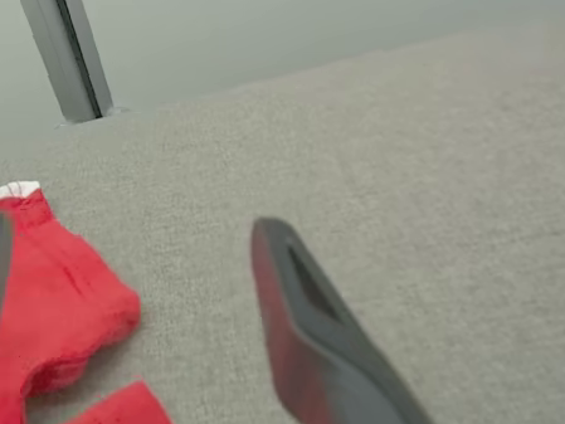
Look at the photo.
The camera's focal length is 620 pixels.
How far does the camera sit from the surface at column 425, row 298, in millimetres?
~234 mm
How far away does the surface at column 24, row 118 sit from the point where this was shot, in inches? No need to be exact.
~27 in
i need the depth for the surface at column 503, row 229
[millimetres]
~261 mm
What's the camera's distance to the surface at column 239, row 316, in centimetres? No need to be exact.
~23 cm
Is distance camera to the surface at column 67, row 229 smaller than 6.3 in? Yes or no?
no
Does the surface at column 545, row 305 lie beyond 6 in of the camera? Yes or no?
yes
